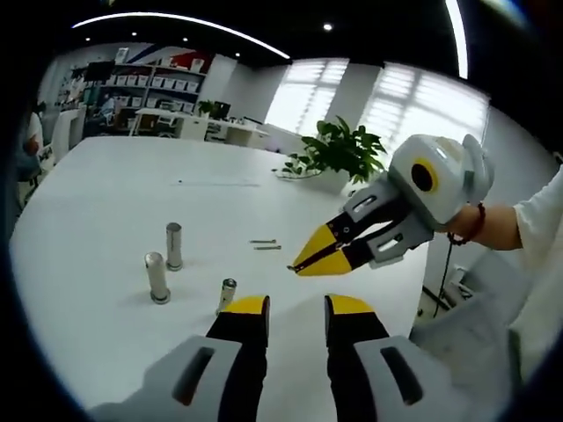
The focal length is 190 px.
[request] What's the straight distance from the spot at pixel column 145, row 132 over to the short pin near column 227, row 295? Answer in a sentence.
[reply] Taking depth into account, the spot at pixel column 145, row 132 and the short pin near column 227, row 295 are 499.7 centimeters apart.
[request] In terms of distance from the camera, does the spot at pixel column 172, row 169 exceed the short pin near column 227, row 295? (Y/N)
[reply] Y.
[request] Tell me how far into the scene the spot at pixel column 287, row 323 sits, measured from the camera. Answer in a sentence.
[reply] In this image, the depth of the spot at pixel column 287, row 323 is roughly 20.8 centimeters.
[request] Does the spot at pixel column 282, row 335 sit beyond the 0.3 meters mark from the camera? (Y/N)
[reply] N.
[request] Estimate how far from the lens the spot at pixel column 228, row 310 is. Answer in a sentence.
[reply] Relative to the camera, the spot at pixel column 228, row 310 sits at a depth of 8.0 centimeters.
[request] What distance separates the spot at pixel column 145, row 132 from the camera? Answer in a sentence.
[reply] Measured from the camera, the spot at pixel column 145, row 132 is 309.0 centimeters away.
